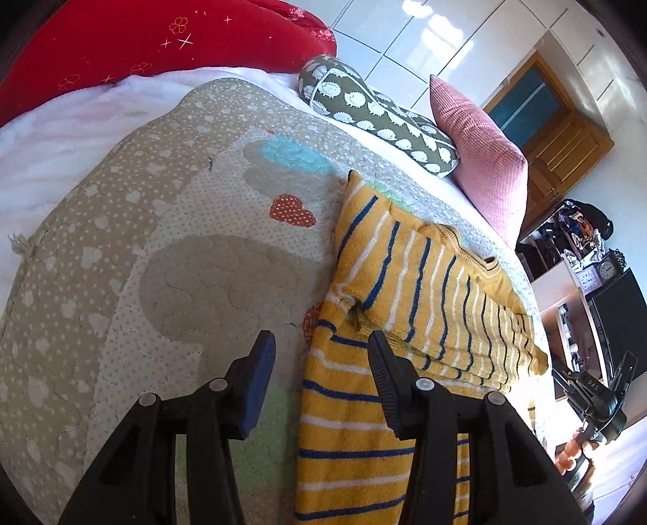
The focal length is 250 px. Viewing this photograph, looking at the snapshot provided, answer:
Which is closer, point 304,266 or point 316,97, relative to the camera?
point 304,266

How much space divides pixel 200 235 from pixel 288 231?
0.07 metres

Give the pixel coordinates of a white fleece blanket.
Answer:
(53, 133)

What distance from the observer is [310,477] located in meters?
0.10

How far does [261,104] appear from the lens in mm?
297

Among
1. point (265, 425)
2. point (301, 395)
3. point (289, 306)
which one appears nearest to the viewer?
point (265, 425)

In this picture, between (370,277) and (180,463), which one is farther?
(370,277)

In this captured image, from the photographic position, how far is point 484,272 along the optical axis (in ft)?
0.98

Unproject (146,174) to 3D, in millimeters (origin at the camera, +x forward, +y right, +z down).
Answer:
(159, -146, -81)

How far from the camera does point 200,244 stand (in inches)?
6.32

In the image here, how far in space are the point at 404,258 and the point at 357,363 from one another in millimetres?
108

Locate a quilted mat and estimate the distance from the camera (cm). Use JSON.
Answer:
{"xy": [162, 250], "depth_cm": 14.3}

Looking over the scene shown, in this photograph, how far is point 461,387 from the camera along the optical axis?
0.19 meters

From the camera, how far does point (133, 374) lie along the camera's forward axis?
98 mm

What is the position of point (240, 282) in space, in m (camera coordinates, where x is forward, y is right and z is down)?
(0.163, -0.055, 0.007)

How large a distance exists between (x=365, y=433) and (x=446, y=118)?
26.36 inches

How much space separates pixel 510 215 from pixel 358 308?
1.910ft

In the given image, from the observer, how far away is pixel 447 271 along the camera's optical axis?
25.3 centimetres

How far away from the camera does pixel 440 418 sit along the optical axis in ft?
0.19
